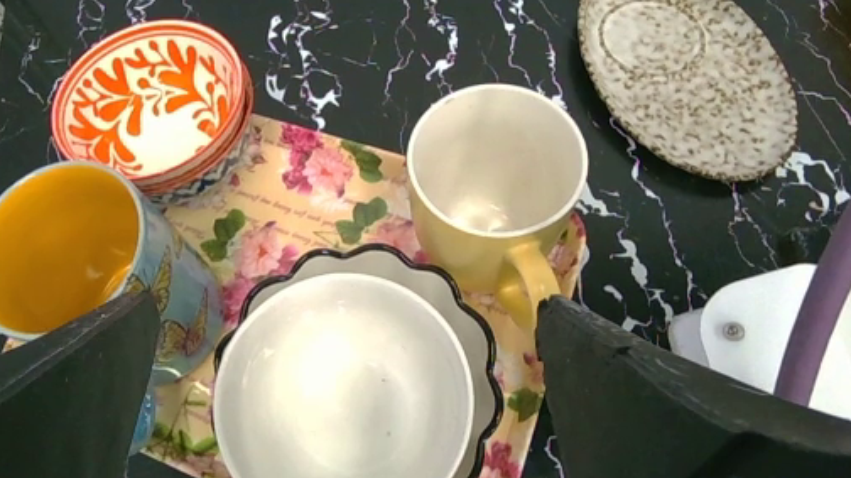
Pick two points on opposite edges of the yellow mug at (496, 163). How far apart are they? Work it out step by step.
True span ≈ 10.1 cm
Edges: (465, 288), (516, 87)
Apparent span = √((516 − 465)² + (288 − 87)²) = 207 px
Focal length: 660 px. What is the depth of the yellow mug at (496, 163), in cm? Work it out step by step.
Depth = focal length × true span ÷ apparent span = 660 × 10.1 ÷ 207 = 32.2 cm
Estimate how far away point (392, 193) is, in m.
0.408
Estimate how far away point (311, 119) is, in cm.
44.7
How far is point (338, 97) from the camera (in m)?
0.451
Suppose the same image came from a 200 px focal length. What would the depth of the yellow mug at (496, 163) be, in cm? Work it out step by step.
Depth = focal length × true span ÷ apparent span = 200 × 10.1 ÷ 207 = 9.8 cm
